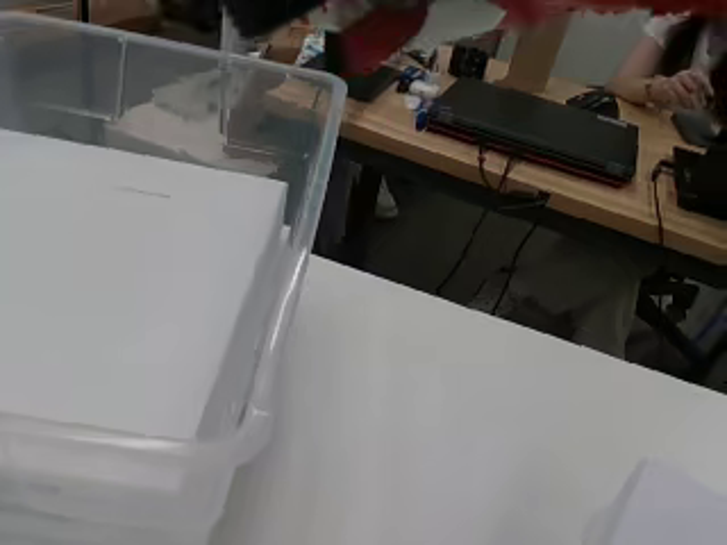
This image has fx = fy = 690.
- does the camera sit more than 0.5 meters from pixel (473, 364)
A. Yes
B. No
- A
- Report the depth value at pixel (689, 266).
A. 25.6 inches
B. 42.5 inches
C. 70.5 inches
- B
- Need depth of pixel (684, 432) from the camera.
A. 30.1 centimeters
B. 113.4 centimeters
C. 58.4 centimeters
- C
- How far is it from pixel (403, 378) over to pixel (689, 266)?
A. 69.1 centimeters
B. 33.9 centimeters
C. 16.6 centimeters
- A
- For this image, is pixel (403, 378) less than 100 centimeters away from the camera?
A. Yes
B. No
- A
